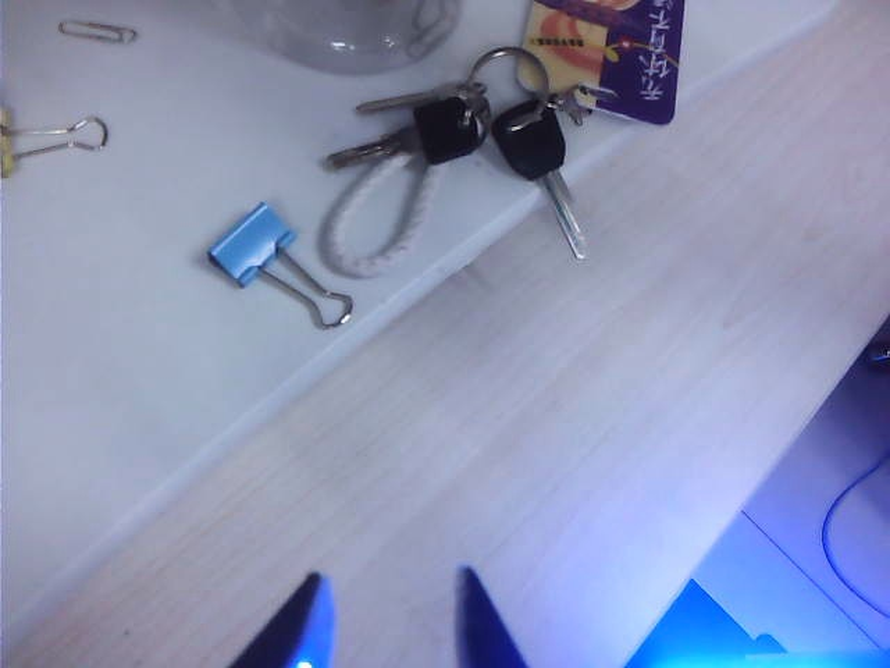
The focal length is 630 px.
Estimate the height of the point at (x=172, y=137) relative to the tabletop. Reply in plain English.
Measured up from the tabletop, the point at (x=172, y=137) is at 0.000 m.
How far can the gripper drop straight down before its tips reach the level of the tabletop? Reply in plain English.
The fingertips are 0.100 m off the tabletop.
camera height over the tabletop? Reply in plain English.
The camera is 0.202 m above the tabletop.
